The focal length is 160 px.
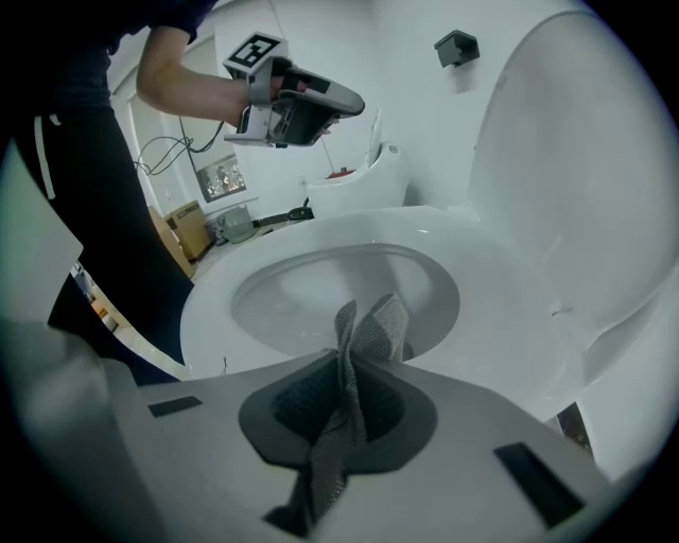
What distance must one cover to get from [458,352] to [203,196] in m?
2.808

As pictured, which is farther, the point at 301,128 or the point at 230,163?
the point at 230,163

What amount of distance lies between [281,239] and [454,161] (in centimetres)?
97.0

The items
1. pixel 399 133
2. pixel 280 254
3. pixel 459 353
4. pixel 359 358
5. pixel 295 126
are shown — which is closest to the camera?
pixel 359 358

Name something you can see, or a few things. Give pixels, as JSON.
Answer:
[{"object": "raised lid", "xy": [573, 179]}, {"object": "toilet seat", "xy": [499, 329]}, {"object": "grey mesh cloth", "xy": [371, 333]}, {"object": "bowl", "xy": [317, 293]}]

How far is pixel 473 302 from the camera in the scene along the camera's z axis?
0.155 m

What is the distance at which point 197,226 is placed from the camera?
4.724ft

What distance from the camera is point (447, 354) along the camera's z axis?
12.1 cm

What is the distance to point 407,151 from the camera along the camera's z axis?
114.2 cm

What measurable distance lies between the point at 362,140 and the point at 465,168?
49.29 inches

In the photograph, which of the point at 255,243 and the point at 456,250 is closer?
the point at 456,250

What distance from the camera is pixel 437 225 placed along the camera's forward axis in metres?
0.263

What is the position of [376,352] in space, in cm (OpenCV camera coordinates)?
(2.1, 5.4, 9.9)

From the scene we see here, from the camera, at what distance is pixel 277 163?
1.526 meters

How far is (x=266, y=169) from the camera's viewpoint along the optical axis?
1.544m

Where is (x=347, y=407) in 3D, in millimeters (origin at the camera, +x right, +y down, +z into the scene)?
(2, 90, 87)

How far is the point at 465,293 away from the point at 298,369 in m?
0.197

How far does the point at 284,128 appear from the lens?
0.185 metres
